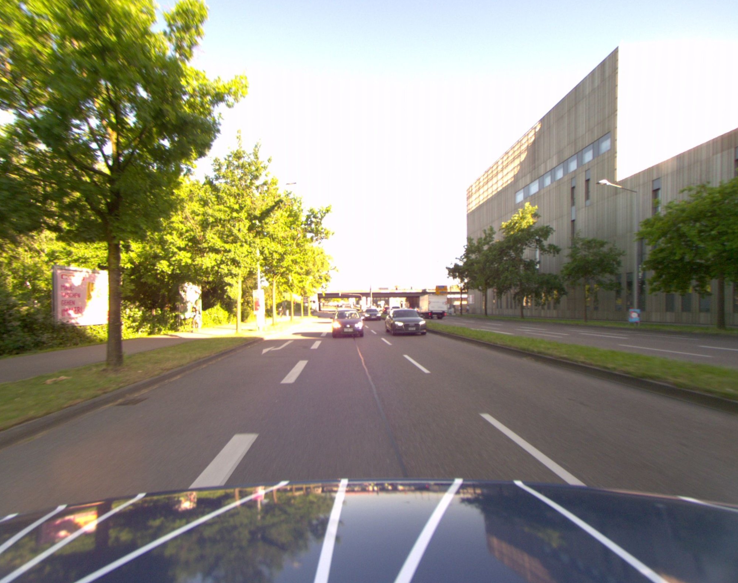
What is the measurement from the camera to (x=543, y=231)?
36751 millimetres

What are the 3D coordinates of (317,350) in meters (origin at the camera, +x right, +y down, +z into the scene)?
(-2.05, 2.33, 12.88)

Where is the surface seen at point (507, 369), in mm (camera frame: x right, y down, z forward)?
(3423, 1959, 8644)

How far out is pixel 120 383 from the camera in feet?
22.3

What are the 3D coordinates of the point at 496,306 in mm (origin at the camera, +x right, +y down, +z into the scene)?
(22194, 2823, 61709)

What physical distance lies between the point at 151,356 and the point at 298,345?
582 centimetres

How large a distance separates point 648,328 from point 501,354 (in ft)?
58.7

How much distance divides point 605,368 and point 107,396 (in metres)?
9.87

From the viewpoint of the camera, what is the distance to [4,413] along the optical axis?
492cm

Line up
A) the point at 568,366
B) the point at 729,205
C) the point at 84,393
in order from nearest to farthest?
the point at 84,393
the point at 568,366
the point at 729,205

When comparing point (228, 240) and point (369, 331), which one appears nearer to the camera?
point (228, 240)

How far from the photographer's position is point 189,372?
8495 millimetres

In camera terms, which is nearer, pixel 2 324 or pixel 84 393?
pixel 84 393

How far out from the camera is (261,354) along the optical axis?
1220cm

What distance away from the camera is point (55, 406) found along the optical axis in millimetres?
5246

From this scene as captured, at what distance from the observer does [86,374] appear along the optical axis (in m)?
8.00

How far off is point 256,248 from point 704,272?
27.1 m

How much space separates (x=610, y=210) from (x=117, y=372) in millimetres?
43250

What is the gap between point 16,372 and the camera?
26.3ft

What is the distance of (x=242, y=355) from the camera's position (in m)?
12.0

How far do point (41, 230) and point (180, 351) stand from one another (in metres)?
6.35

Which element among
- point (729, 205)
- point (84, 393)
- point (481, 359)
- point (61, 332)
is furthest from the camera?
point (729, 205)

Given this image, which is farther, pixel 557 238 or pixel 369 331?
pixel 557 238
